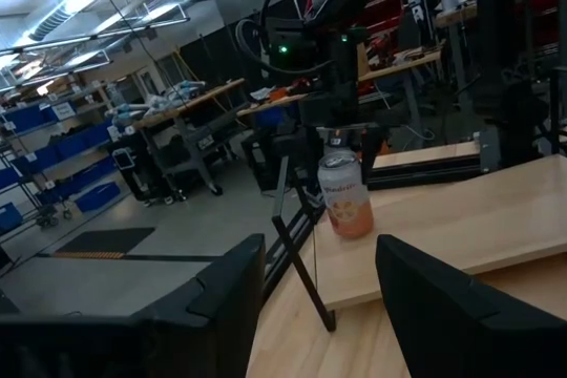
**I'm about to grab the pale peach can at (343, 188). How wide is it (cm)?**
It measures about 6.1 cm.

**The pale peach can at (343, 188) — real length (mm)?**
around 129 mm

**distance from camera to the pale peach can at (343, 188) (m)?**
That's 0.470 m.

